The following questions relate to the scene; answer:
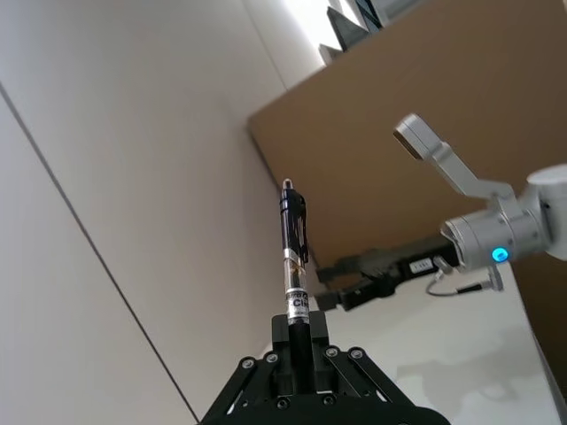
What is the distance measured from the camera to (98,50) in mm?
611

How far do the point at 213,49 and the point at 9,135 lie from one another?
520mm

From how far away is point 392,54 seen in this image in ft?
2.32

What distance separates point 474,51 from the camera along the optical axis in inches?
25.42

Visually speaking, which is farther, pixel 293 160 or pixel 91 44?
pixel 293 160

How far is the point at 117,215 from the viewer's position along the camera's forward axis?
58.1 centimetres

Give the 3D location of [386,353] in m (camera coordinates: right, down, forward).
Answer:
(0.159, 0.229, 0.543)

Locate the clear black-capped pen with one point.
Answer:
(292,252)

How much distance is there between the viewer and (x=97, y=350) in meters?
0.49

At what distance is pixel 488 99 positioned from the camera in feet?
2.16

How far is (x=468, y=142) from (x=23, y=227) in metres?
0.77

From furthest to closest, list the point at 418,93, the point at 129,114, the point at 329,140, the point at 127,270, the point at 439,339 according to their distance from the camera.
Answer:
the point at 329,140
the point at 418,93
the point at 129,114
the point at 127,270
the point at 439,339

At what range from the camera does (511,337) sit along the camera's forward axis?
1.480 ft

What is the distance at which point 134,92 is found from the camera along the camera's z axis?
0.65 metres

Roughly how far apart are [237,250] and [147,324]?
0.26 metres

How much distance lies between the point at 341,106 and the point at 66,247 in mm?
599

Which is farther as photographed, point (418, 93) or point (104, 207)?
point (418, 93)

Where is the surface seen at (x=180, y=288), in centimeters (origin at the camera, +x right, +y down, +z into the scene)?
(-19.0, 14.7, 63.3)
